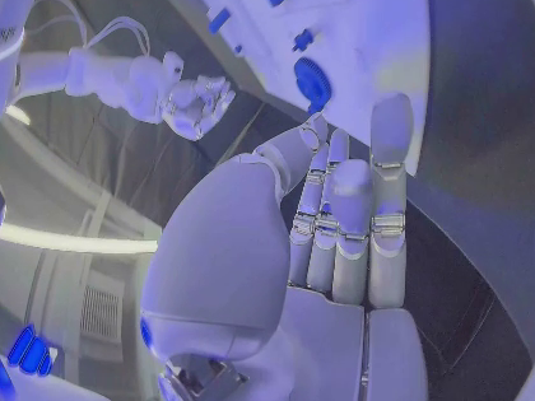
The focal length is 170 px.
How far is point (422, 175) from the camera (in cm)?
15.1
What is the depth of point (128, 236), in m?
2.141
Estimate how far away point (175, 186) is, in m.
1.338
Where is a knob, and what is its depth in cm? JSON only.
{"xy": [311, 84], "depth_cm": 18.6}
